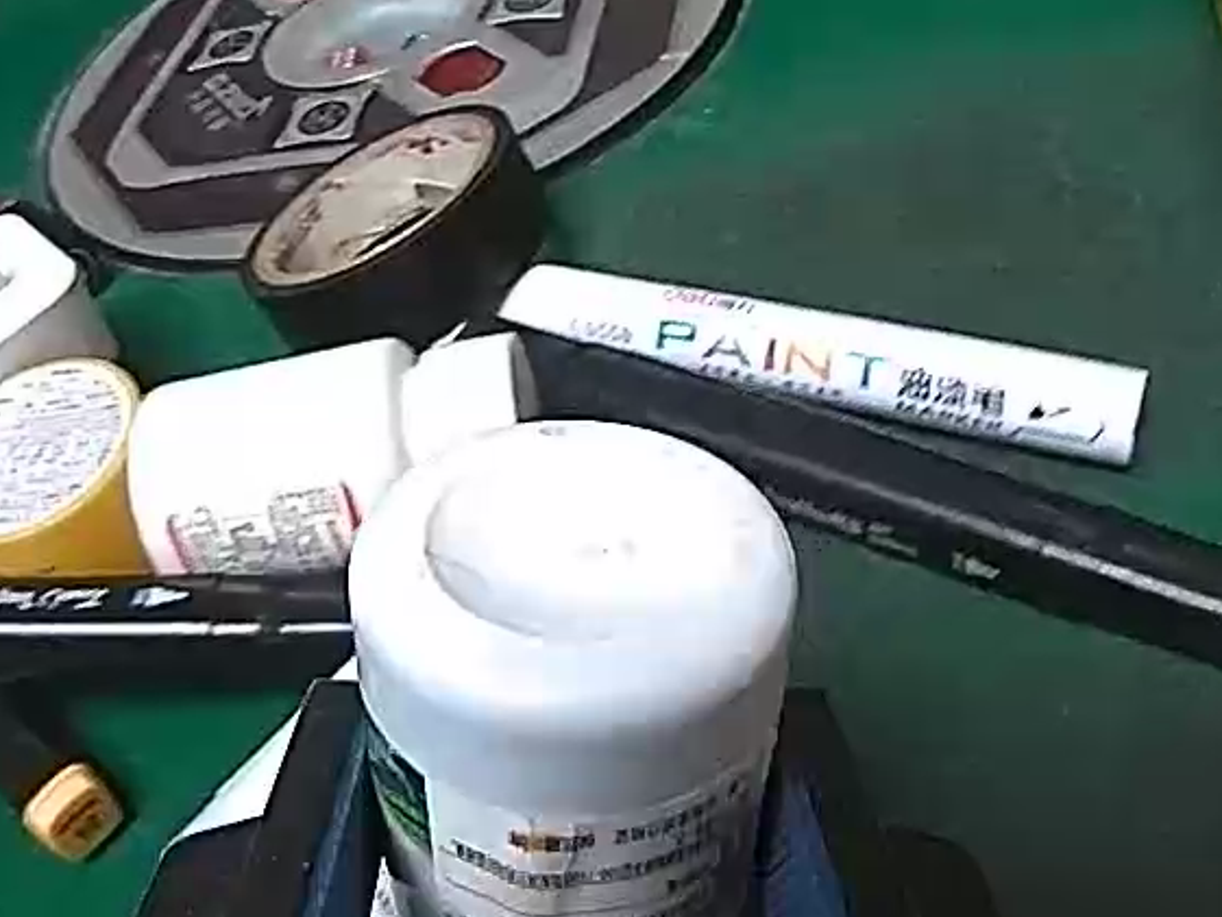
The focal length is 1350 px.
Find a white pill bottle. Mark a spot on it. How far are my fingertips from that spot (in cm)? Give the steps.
Where the fingertips would meet: pixel (573, 780), depth ≈ 12.9 cm
White pill bottle: pixel (571, 608), depth ≈ 9.6 cm
Ahead = object depth - fingertip depth = 9.6 - 12.9 = -3.3 cm
Right of the fingertips ≈ 0.0 cm
Down from the fingertips ≈ -2.2 cm
Distance = √(ahead² + right² + down²) = √((-3.3)² + 0.0² + (-2.2)²) = 4.0 cm
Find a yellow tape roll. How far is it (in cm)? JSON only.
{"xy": [27, 488], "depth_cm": 20.5}
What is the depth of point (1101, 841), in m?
0.159
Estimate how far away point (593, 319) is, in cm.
23.2
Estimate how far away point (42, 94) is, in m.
0.382
